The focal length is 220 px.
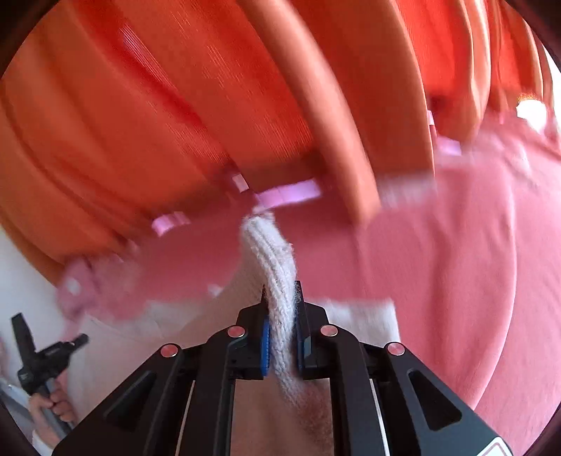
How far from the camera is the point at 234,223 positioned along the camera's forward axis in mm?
379

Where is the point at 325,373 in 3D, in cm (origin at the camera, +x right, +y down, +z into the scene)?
(1.5, 5.0, 6.7)

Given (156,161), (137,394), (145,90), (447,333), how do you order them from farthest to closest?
(156,161)
(145,90)
(447,333)
(137,394)

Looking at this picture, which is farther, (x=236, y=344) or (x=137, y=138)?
(x=137, y=138)

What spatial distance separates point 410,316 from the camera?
14.6cm

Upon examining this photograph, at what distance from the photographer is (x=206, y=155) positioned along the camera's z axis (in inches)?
12.90

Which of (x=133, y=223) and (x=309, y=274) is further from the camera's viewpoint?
(x=133, y=223)

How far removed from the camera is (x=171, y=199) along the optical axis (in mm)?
388

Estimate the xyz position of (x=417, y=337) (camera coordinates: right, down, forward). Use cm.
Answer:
(10.4, 8.0, 13.2)

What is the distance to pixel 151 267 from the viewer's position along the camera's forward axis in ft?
1.319

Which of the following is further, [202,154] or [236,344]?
[202,154]

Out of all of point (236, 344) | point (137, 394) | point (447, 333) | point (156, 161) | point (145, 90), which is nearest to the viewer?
point (137, 394)

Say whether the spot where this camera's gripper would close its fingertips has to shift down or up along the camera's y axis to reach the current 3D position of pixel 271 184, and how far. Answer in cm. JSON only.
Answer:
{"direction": "up", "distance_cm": 11.7}

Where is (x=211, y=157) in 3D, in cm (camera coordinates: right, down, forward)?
(-11.9, -12.9, 33.3)

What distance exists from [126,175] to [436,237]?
1.589ft

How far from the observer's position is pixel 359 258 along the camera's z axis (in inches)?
8.12

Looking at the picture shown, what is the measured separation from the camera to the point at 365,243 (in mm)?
215

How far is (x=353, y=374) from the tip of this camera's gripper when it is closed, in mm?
78

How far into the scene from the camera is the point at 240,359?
0.225ft

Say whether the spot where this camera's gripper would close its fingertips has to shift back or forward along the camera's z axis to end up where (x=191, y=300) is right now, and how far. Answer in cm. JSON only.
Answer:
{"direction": "forward", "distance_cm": 14.8}

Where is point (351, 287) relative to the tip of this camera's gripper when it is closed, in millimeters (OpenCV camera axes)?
(61, 11, 60)

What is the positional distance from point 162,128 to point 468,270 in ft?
1.401

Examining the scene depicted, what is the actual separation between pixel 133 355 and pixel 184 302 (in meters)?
0.135

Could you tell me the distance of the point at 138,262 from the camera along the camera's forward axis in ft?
1.446

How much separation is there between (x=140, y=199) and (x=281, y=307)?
0.417m

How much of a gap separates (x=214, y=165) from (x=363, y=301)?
310mm

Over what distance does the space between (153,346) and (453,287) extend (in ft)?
1.181
